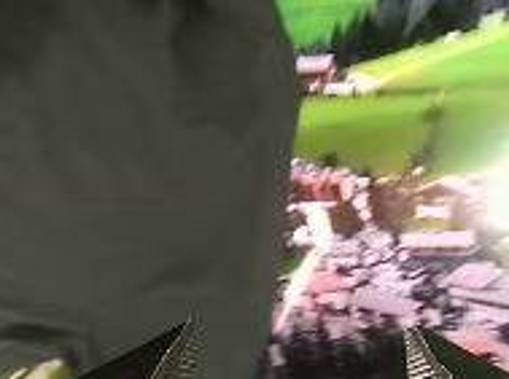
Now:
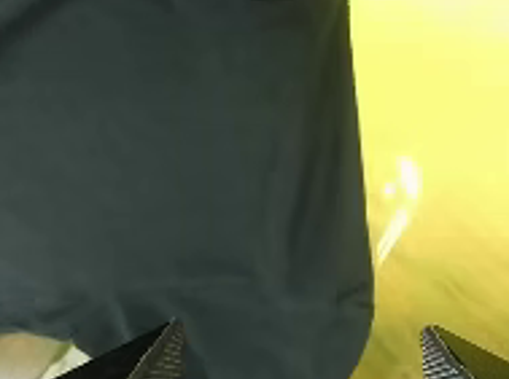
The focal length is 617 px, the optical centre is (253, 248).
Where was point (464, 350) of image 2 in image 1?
on the gripper
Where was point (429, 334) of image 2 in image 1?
on the gripper
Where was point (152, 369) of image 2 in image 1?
on the gripper
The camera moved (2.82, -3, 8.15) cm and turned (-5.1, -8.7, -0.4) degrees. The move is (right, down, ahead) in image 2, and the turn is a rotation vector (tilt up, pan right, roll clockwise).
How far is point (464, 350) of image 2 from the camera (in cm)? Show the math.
Same point in image 1: it moves with the camera, so can't triangulate
Depth ≈ 14.1 cm
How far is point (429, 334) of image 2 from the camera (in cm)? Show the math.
Same point in image 1: it moves with the camera, so can't triangulate
Depth ≈ 15.7 cm
